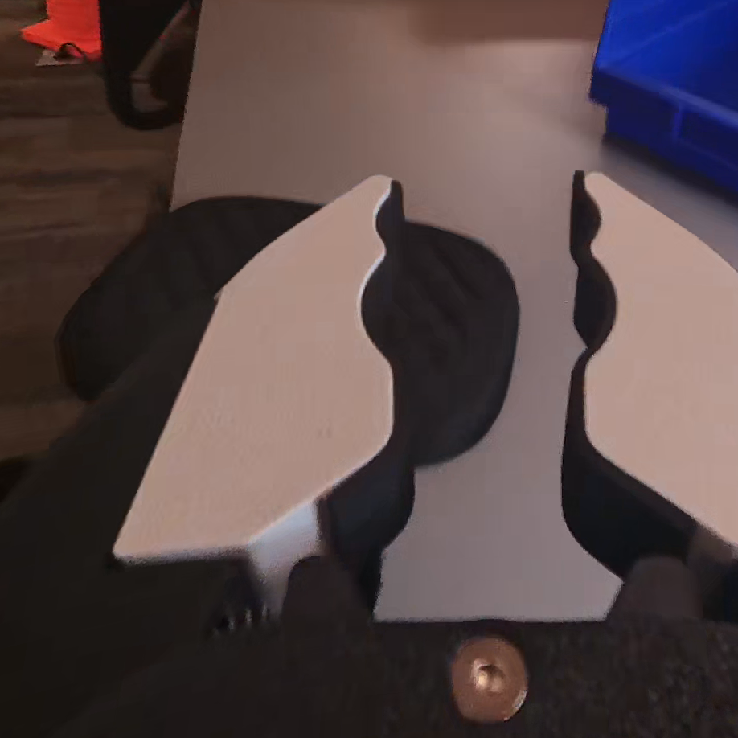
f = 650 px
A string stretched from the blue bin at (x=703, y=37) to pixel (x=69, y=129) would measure 174 cm.
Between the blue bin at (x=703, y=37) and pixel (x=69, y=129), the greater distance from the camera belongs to pixel (x=69, y=129).
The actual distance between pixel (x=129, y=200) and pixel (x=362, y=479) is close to 165 cm.
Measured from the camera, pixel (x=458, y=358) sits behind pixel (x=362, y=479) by 19 cm.
